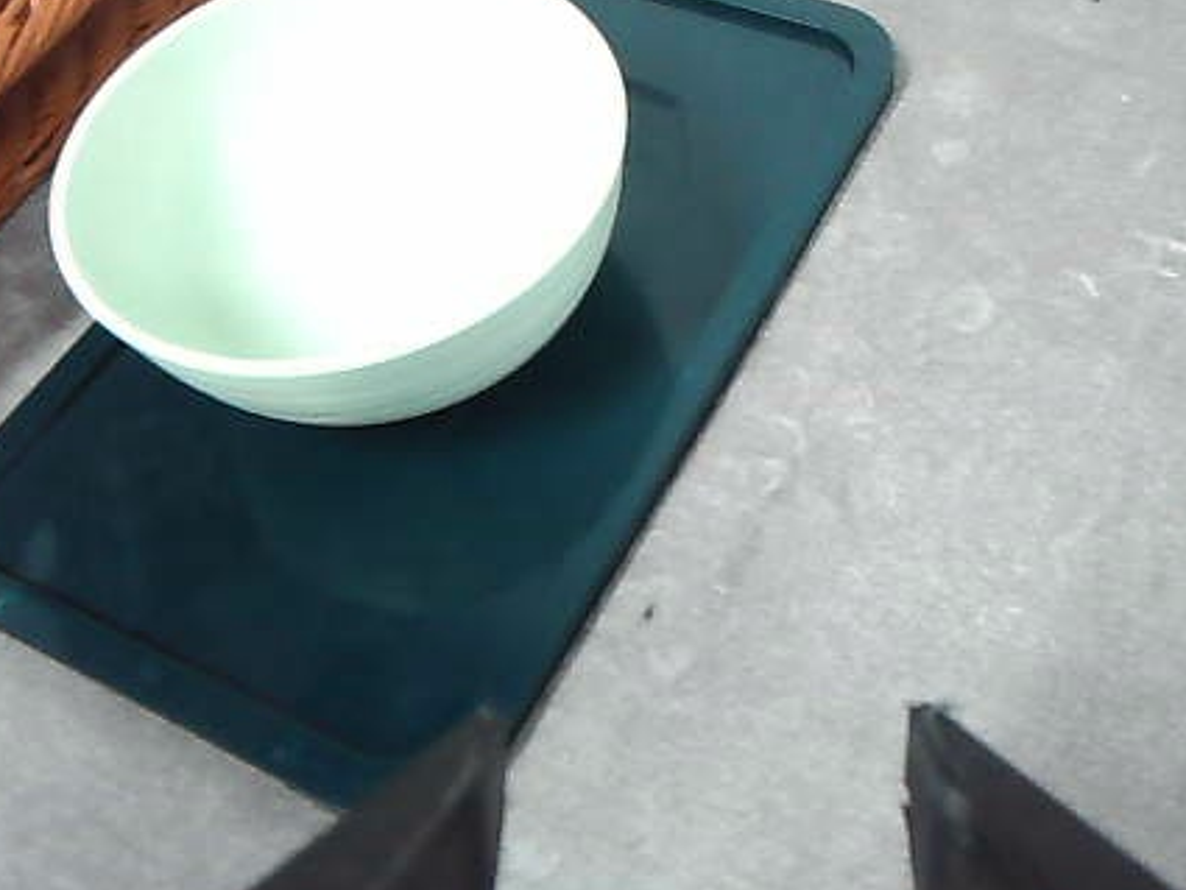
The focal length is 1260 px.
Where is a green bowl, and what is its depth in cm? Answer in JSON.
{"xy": [344, 174], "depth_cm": 34.5}
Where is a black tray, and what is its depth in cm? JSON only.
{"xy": [704, 202], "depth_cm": 35.3}
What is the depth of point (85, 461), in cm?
32.4
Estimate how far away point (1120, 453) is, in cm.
30.6
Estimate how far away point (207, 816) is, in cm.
27.6
